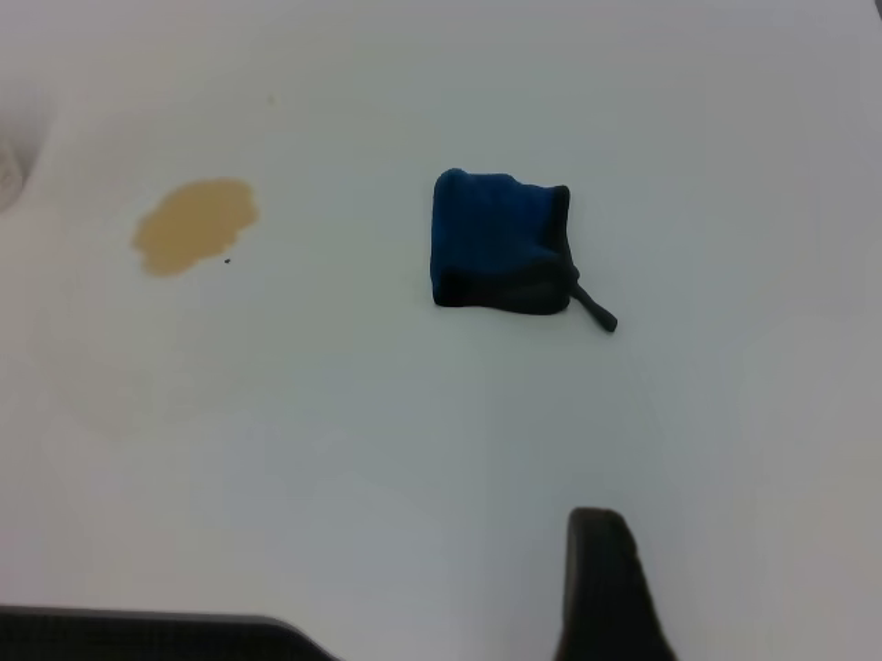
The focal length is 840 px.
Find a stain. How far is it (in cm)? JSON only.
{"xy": [197, 221], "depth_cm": 61.9}
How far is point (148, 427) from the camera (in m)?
0.528
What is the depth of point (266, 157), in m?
0.652
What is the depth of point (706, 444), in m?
0.510
